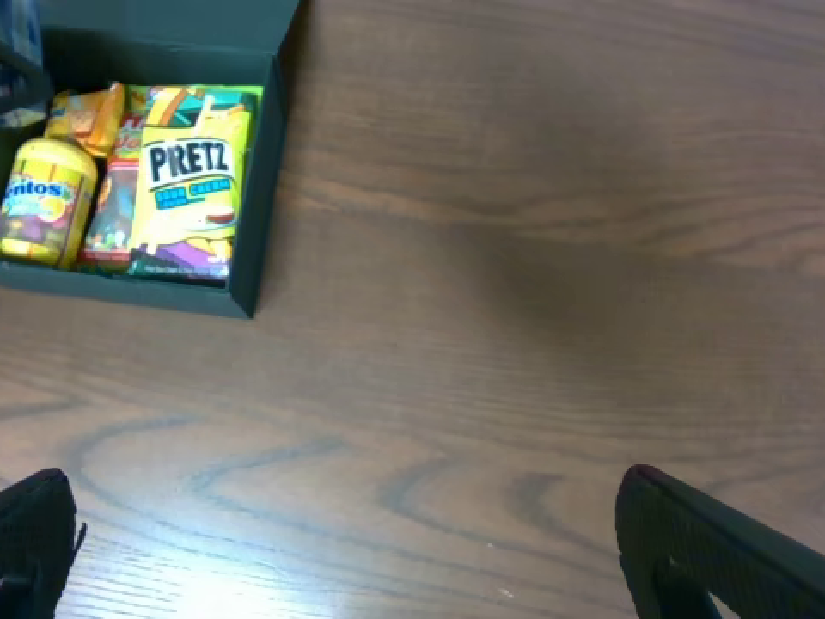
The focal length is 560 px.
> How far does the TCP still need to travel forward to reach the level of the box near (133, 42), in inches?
14.7 in or so.
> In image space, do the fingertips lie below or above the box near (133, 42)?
The fingertips appear below the box near (133, 42) in the image.
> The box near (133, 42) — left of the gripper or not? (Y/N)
Y
